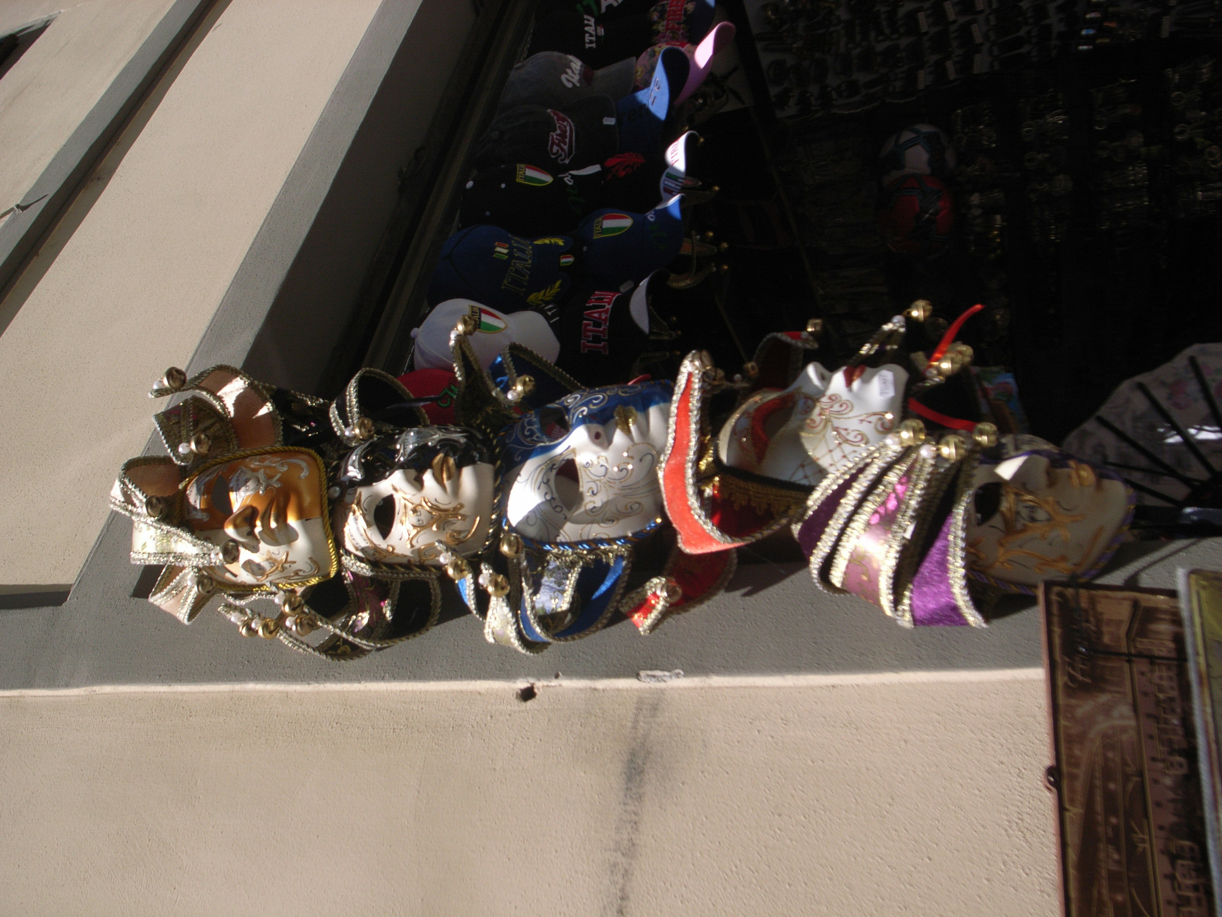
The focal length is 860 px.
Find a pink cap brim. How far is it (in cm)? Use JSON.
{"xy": [705, 56], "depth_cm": 125.6}
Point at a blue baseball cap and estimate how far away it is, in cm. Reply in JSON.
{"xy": [504, 269], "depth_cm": 117.4}
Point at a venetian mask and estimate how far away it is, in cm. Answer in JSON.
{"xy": [813, 422], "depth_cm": 74.9}
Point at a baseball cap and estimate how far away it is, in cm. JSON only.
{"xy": [483, 336], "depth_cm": 104.3}
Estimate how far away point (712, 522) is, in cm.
73.3
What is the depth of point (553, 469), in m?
0.792
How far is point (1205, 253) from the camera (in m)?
1.326
